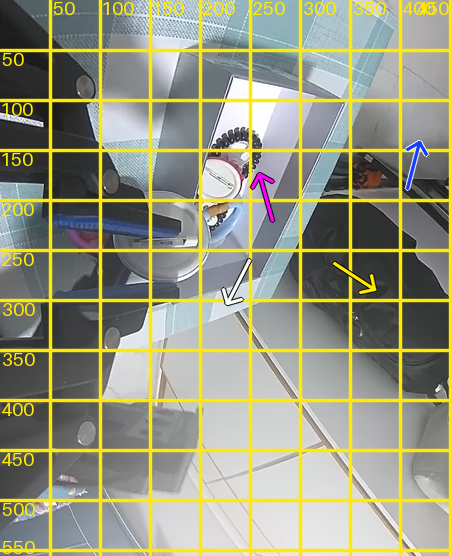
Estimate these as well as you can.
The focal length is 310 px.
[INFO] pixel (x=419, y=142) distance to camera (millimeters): 1220
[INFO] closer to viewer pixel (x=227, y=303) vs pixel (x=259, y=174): pixel (x=259, y=174)
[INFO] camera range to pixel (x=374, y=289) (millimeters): 497
